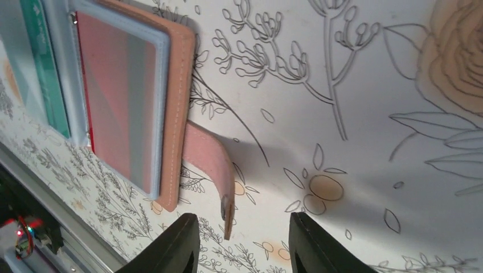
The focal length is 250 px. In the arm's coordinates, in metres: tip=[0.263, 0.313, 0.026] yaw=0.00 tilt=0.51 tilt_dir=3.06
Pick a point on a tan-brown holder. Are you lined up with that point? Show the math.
Tan-brown holder: pixel (205, 153)
Spot straight below the gripper: (268, 199)
Offset right in the image ~ -0.032 m
Offset up in the image ~ 0.017 m
Image right, in the arm's axes = (cos(yaw), sin(yaw)) = (cos(0.00), sin(0.00)) = (1.000, 0.000)
Image up, in the arm's axes = (-sin(yaw), cos(yaw)) = (0.000, 1.000)
Move = offset right * image right + offset up * image up = -0.032 * (1.000, 0.000) + 0.017 * (0.000, 1.000) = (-0.032, 0.017) m
New position = tip + move = (0.263, 0.313) + (-0.032, 0.017) = (0.231, 0.330) m
Distance to move = sqrt((-0.032)**2 + 0.017**2) = 0.036 m
Lined up (within 0.02 m)? 0.036 >= 0.02, so no
